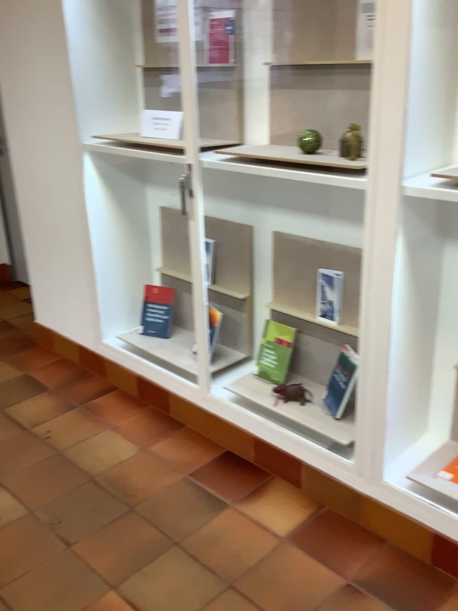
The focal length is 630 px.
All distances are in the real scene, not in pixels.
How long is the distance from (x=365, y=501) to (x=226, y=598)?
549 millimetres

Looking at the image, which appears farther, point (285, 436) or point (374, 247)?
point (285, 436)

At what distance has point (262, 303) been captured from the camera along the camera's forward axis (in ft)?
8.76

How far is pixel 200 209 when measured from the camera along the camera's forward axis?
2.32 meters

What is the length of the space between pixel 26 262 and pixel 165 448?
1.34 metres

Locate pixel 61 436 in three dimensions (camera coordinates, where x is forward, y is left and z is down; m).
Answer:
(2.66, 0.71, 0.55)

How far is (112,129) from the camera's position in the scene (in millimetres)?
2892

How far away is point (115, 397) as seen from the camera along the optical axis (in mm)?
2932

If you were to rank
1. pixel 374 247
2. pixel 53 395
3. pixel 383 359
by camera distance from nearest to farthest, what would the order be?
pixel 374 247 < pixel 383 359 < pixel 53 395

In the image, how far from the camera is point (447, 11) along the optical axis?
1.72 m

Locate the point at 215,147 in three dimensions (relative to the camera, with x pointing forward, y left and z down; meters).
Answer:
(2.36, 0.05, -0.60)

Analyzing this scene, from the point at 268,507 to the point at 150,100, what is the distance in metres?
1.77

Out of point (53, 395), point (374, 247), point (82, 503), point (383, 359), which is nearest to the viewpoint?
point (374, 247)

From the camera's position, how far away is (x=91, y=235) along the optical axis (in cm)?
291

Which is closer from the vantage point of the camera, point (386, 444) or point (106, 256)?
point (386, 444)

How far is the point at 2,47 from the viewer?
291 centimetres

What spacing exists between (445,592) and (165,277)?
1874mm

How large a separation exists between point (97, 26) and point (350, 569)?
94.3 inches

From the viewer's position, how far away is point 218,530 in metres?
2.12

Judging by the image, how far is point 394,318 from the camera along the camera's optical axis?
6.49ft

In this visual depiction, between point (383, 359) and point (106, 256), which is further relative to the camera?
point (106, 256)

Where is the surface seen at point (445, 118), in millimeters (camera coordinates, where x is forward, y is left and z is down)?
(1769, -616, -534)

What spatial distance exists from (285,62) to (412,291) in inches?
35.9
